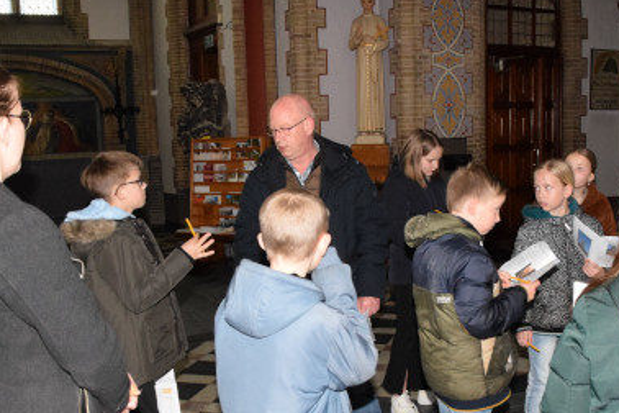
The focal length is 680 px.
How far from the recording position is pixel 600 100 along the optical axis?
10.3 metres

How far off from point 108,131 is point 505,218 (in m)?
8.57

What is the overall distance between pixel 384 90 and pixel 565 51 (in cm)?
321

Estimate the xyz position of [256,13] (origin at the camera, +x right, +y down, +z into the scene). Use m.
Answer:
(-0.73, -2.65, 9.61)

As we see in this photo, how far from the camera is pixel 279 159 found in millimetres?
3191

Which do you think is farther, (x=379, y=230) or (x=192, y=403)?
(x=192, y=403)

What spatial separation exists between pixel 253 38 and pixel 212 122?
1355mm

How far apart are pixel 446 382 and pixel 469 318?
0.28m

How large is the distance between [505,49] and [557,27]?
1.08 metres

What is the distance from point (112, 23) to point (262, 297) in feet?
44.8

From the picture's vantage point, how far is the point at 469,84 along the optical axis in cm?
883

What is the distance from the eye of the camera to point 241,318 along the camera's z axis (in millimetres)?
1752

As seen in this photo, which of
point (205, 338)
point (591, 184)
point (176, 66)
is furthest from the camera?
point (176, 66)

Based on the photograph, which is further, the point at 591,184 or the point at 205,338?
the point at 205,338

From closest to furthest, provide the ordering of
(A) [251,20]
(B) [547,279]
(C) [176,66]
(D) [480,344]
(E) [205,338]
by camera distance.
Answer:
(D) [480,344], (B) [547,279], (E) [205,338], (A) [251,20], (C) [176,66]

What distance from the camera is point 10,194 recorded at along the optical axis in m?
1.48

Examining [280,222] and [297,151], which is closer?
[280,222]

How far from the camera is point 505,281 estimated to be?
2435 millimetres

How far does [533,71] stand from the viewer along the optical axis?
9.94 m

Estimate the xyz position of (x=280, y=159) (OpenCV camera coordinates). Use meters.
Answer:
(-0.13, -0.21, 3.19)

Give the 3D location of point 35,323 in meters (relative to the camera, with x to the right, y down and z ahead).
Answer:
(-0.56, 0.24, 1.43)

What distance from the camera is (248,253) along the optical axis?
3229 mm

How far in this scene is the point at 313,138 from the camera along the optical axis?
3.24 meters
